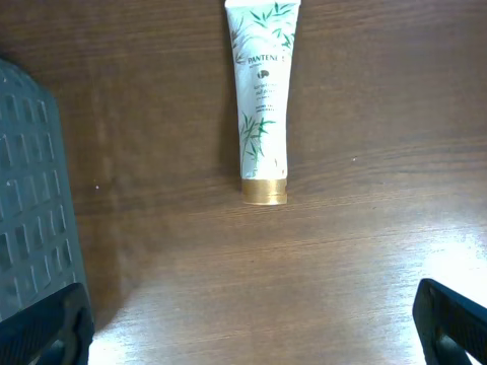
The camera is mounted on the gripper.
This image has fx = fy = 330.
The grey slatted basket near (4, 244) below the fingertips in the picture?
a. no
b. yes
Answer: a. no
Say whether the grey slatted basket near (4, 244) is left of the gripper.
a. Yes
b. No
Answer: a. Yes
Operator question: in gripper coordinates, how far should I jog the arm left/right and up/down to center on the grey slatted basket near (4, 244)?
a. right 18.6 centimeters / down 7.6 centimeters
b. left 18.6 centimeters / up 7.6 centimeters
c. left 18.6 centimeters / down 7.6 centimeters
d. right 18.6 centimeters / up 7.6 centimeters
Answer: c. left 18.6 centimeters / down 7.6 centimeters
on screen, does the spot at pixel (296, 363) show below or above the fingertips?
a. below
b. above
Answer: a. below
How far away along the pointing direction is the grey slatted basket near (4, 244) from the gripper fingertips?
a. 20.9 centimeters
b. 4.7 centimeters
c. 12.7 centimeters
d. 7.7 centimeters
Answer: c. 12.7 centimeters
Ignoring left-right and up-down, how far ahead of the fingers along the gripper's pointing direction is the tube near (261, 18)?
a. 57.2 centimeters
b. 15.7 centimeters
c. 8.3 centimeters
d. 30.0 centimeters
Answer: d. 30.0 centimeters
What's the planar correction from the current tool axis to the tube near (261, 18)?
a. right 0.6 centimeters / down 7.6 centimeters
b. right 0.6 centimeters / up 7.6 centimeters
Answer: b. right 0.6 centimeters / up 7.6 centimeters
